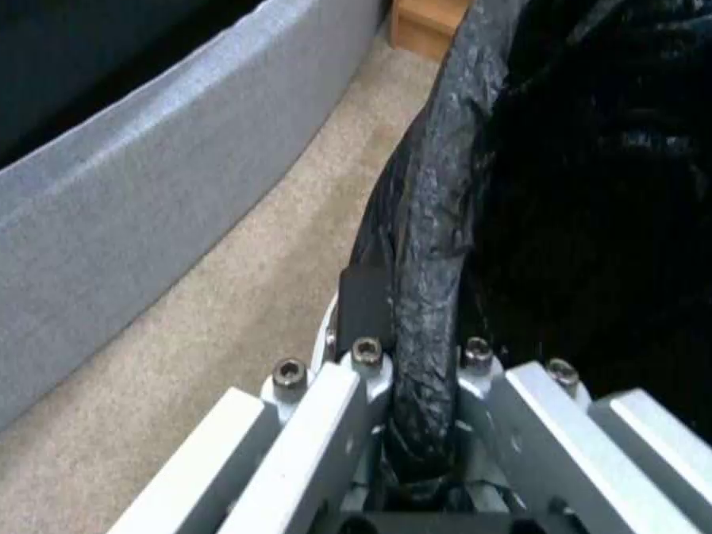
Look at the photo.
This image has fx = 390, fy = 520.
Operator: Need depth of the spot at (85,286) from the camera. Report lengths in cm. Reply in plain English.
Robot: The estimated depth of the spot at (85,286) from the camera is 41.6 centimetres.
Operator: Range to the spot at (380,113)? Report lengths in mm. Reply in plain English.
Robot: The spot at (380,113) has a depth from the camera of 695 millimetres.
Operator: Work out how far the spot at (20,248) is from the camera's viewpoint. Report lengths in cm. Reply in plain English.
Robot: The estimated depth of the spot at (20,248) from the camera is 35.2 centimetres.
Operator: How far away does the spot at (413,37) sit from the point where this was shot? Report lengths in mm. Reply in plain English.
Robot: The range from the camera to the spot at (413,37) is 777 millimetres.
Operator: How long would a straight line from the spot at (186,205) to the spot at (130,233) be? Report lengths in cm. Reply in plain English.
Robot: The estimated distance from the spot at (130,233) to the spot at (186,205) is 6.8 centimetres.
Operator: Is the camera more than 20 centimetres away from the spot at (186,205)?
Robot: yes
